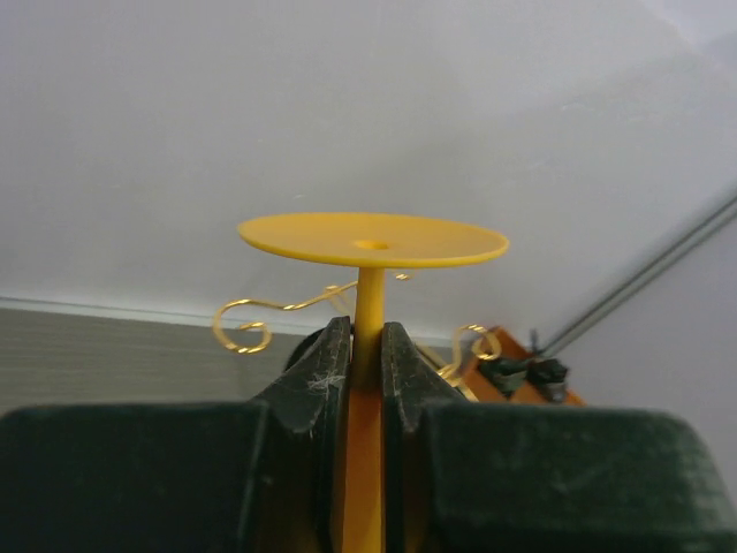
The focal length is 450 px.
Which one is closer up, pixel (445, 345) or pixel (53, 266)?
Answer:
pixel (53, 266)
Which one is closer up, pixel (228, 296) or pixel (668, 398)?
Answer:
pixel (228, 296)
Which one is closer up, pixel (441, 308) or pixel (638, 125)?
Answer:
pixel (638, 125)
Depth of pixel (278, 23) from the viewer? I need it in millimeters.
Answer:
393 mm
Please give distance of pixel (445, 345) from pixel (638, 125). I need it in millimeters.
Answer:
481 mm
